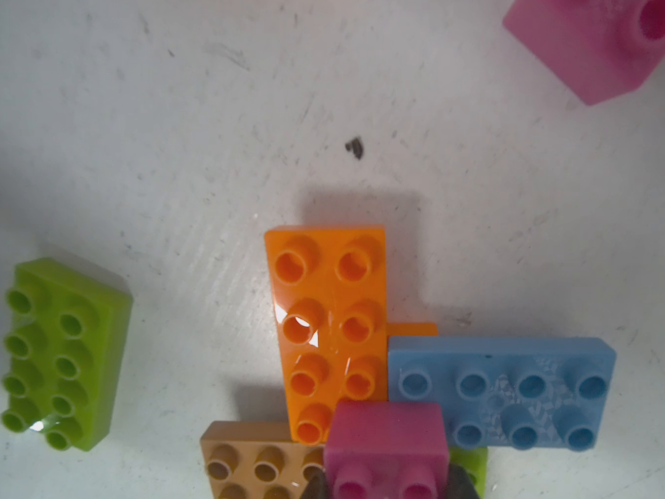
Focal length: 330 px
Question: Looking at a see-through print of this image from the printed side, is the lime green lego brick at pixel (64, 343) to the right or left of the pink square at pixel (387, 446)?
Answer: left

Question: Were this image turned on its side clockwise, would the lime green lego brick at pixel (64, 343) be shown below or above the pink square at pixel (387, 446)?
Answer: above

